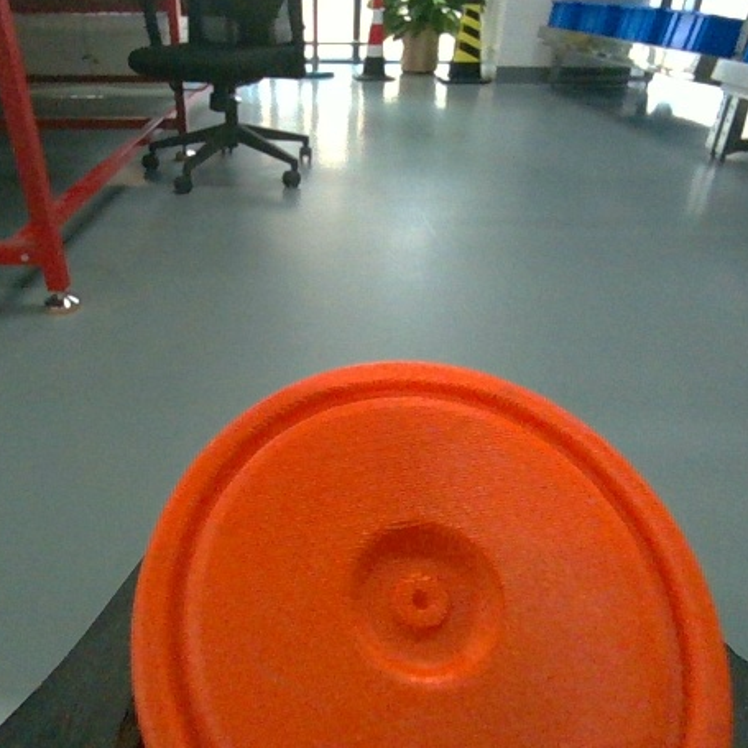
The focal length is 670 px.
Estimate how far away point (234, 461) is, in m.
0.07
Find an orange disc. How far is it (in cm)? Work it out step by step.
Position in the image: (405, 558)
Edge pixels: (147, 555), (691, 555)
Apparent size = 691 − 147 = 544 px
Physical size ≈ 5.3 cm
Distance from the camera = focal length × physical size ÷ apparent size = 670 × 5.3 ÷ 544 = 6.5 cm
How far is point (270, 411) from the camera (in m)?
0.07
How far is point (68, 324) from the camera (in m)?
1.45
